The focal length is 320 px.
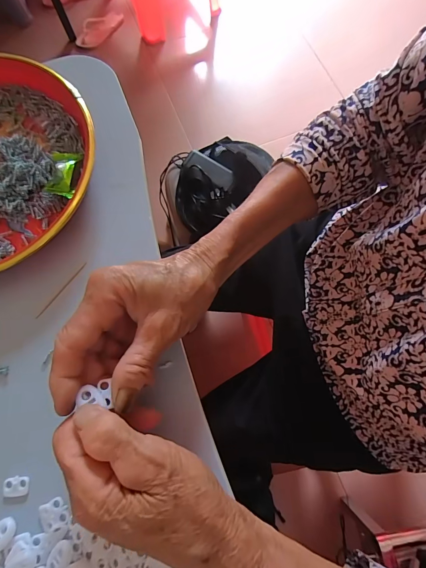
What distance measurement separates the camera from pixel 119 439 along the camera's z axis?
0.543 feet

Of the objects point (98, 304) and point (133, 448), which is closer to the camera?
point (133, 448)

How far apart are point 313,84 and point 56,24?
122.0cm

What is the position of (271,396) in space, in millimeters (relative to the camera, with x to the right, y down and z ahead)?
(91, 175, 490)

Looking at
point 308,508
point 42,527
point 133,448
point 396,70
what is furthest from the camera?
point 308,508

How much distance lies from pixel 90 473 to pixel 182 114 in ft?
4.94

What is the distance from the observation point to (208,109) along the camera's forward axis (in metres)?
1.45

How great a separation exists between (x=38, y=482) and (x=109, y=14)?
6.120 feet

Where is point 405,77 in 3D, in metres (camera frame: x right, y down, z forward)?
(0.145, -0.156, 0.238)

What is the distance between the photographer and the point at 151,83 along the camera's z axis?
141.9cm

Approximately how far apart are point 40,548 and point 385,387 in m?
0.29

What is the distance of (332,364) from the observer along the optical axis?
13.14 inches

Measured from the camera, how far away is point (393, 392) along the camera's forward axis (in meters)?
0.27

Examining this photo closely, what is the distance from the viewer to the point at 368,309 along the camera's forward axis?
11.46 inches

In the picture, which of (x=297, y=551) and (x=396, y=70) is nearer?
(x=297, y=551)

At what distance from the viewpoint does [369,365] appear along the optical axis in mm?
292

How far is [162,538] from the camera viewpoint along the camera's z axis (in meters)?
0.15

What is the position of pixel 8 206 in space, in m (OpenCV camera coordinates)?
(-0.182, -0.069, 0.281)

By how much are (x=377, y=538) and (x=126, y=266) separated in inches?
31.19

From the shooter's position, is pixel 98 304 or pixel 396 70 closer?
pixel 98 304

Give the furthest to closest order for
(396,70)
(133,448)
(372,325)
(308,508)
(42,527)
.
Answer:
(308,508) → (372,325) → (396,70) → (42,527) → (133,448)

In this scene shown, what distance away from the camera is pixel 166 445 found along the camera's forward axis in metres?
0.17

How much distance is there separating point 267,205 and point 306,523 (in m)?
0.93
